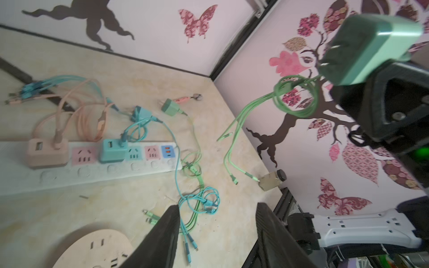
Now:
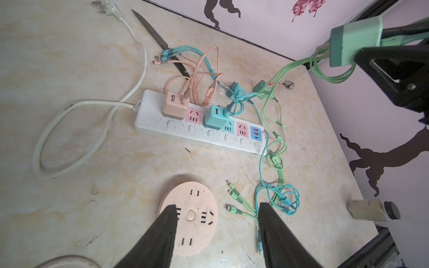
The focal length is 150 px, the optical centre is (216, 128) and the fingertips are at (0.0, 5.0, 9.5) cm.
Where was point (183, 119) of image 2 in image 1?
[67, 164]
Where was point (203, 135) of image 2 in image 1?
[101, 174]
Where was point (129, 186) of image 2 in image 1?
out of view
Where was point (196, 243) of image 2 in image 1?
out of view
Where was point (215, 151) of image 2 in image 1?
[123, 185]
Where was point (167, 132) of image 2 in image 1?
[43, 187]
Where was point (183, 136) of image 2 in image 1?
[71, 184]
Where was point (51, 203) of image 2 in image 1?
out of view
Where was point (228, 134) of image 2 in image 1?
[134, 163]
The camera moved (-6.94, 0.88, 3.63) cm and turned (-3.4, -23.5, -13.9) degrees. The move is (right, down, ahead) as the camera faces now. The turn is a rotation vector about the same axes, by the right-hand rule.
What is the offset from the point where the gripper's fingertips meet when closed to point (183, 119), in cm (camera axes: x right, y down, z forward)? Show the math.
Match in image 1: (67, 164)
Lens distortion: small
With the camera's turn undone = (67, 164) rotated by (3.4, 23.5, 13.9) degrees = (156, 126)
Shift in x = 156 - 183 = -27 px
Pixels from centre = 156 - 216 = -60 px
Depth = (focal length × move right - pixels from centre × move ahead) / shift = (150 × (-6.94) - (-60) × 3.63) / (-27) = (-1041 - (-217.8)) / (-27) = -823.2 / (-27) = 30.5 cm
Right of the camera = (x - centre x) × depth / focal length = (183 - 216) × 30.5 / 150 = -6.7 cm
Down from the camera = (y - centre y) × depth / focal length = (119 - 128) × 30.5 / 150 = -1.8 cm
From the fingertips = (right, down, depth) - fingertips = (-6.7, -1.8, 30.5) - (0.0, 5.0, 9.5) = (-6.7, -6.8, 21.0) cm
Would the fingertips close on that exact spot? no
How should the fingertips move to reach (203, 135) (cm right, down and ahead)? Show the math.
Match in image 1: (101, 174)
Lens distortion: small
With the camera's turn undone = (101, 174) rotated by (3.4, 23.5, 13.9) degrees = (174, 140)
Shift in x = 174 - 203 = -29 px
Pixels from centre = 174 - 216 = -42 px
Depth = (focal length × move right - pixels from centre × move ahead) / shift = (150 × (-6.94) - (-42) × 3.63) / (-29) = (-1041 - (-152.46)) / (-29) = -888.54 / (-29) = 30.6 cm
Right of the camera = (x - centre x) × depth / focal length = (203 - 216) × 30.6 / 150 = -2.7 cm
Down from the camera = (y - centre y) × depth / focal length = (135 - 128) × 30.6 / 150 = 1.4 cm
From the fingertips = (right, down, depth) - fingertips = (-2.7, 1.4, 30.6) - (0.0, 5.0, 9.5) = (-2.7, -3.6, 21.1) cm
Would the fingertips close on that exact spot? no
